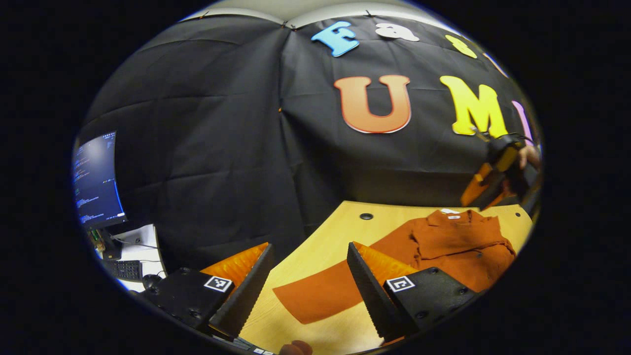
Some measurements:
What's the z-distance of the spot at (275, 69) from the camera?
(a) 350 mm
(b) 594 mm
(c) 1009 mm
(b)
What's the z-distance of the spot at (402, 81) from the camera?
(a) 444 mm
(b) 965 mm
(c) 205 mm
(d) 94 mm
(a)
What's the z-distance of the wooden table @ (315, 246) from the camera?
(a) 272 mm
(b) 182 mm
(c) 407 mm
(c)
What's the z-distance of the spot at (423, 140) from the camera?
(a) 815 mm
(b) 473 mm
(b)
What's the z-distance of the spot at (428, 121) from the camera?
(a) 443 mm
(b) 256 mm
(a)
What's the z-distance of the spot at (294, 147) from the camera?
(a) 704 mm
(b) 475 mm
(a)
Checking: how far is the wooden table @ (315, 246) from the spot at (423, 140)?
(a) 999 mm
(b) 560 mm
(b)
is the camera less than 1700 mm away from the spot at (311, 221)
(a) No
(b) Yes
(b)
